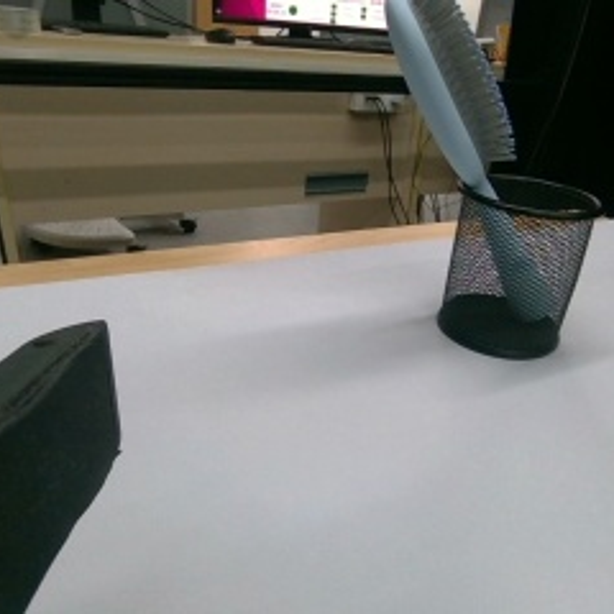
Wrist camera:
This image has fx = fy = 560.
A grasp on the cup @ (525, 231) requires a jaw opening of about 7.8 centimetres.
